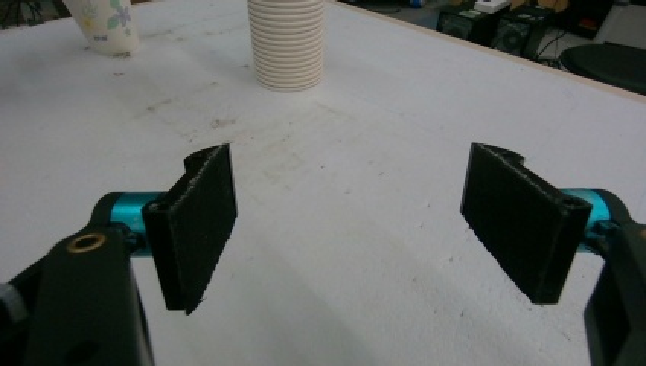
Say how far the spot at (643, 232) is from the single flowered cup located at (99, 28). (in centimeters) Answer in JSON. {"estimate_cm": 47}
How much greater is the camera distance to the spot at (55, 141) than to the spot at (214, 333) in centimeters? Answer in JSON. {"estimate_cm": 11}
camera to the spot at (470, 73) distance pls
(in centimeters) Answer in JSON. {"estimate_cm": 37}
What is the true 3D distance from the spot at (54, 37) to the spot at (256, 26) in centimeters? Answer in JSON. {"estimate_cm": 32}
depth of the single flowered cup located at (99, 28)
(in centimeters) Answer in JSON. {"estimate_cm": 37}
Please tell me the depth of the spot at (256, 26) as seen from the camera. (in centimeters) Answer in JSON. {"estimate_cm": 30}
Between the spot at (54, 37) and the spot at (643, 232), which is nearer the lens? Answer in JSON. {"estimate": "spot at (643, 232)"}
